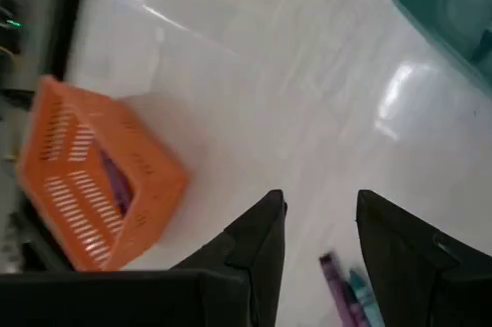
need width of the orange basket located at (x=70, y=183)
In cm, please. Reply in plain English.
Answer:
The span of the orange basket located at (x=70, y=183) from edge to edge is 15.7 cm.
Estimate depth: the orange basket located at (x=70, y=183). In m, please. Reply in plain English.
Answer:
Relative to the camera, the orange basket located at (x=70, y=183) sits at a depth of 0.315 m.
